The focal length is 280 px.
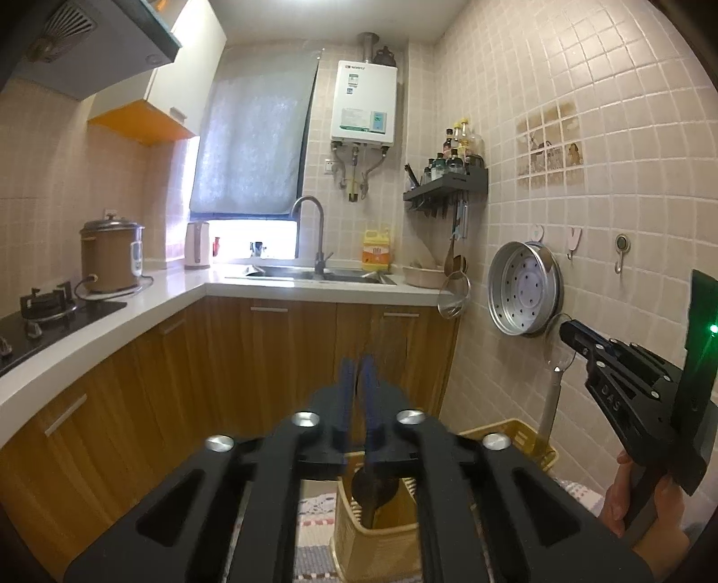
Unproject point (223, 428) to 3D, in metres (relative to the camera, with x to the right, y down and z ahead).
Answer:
(-0.644, 0.623, 1.089)

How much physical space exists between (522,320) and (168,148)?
1.748 metres

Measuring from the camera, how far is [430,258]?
1.217 m

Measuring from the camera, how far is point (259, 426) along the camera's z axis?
1.111 metres

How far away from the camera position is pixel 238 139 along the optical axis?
1313 millimetres

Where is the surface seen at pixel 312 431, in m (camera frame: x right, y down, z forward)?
(-0.013, 0.039, 0.072)

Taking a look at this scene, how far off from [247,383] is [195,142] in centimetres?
137.1

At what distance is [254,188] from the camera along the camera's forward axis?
1400mm

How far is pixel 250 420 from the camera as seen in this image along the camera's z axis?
1096mm

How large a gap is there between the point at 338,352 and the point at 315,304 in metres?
0.211

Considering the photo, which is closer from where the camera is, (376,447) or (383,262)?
(376,447)

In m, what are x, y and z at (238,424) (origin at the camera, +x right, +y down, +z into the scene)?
(-0.560, 0.592, 1.094)

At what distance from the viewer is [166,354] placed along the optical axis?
662mm

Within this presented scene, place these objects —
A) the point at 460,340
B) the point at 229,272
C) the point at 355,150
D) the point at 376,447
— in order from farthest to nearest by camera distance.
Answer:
1. the point at 355,150
2. the point at 229,272
3. the point at 460,340
4. the point at 376,447

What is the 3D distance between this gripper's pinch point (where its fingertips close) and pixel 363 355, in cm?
97.0

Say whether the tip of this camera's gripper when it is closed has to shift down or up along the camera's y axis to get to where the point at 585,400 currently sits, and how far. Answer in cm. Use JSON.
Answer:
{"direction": "down", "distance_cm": 20.3}

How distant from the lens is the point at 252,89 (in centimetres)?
123.8

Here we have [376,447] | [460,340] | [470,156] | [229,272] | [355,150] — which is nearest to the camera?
[376,447]

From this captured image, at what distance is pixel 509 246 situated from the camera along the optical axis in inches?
27.51

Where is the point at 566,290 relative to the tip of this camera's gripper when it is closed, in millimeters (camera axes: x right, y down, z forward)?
(511, -51, 410)

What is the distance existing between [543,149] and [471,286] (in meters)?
0.595

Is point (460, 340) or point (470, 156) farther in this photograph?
point (460, 340)

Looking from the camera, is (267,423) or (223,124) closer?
(267,423)

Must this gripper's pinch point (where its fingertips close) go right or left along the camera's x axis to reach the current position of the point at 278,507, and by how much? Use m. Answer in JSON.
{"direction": "left", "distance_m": 0.017}

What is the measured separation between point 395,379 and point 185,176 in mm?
1542

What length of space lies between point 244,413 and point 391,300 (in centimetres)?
81.6

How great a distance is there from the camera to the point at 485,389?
2.855 ft
